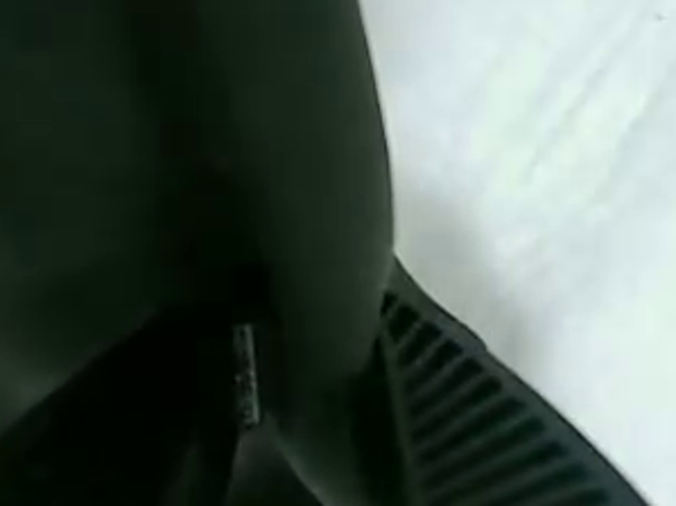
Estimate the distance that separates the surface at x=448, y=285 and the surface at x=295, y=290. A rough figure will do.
roughly 3 cm
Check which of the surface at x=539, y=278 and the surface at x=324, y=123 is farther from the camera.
the surface at x=539, y=278
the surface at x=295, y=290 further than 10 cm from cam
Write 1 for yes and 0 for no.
1
